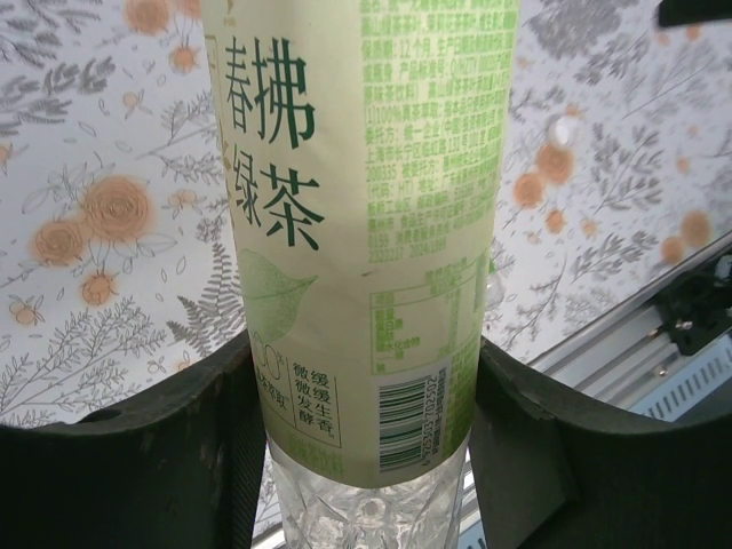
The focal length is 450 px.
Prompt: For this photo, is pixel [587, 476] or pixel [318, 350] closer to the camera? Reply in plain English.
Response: Pixel [587, 476] is closest.

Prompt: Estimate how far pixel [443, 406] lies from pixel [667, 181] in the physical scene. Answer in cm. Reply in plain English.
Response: 47.5 centimetres or so.

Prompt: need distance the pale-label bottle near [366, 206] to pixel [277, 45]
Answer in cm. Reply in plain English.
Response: Around 2.5 centimetres, point to point.

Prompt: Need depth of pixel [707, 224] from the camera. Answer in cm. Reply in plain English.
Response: Roughly 46.2 centimetres.

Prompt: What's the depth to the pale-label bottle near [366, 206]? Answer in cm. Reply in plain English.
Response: Roughly 6.8 centimetres.

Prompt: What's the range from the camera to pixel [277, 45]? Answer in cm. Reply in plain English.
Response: It's about 6.0 centimetres away.

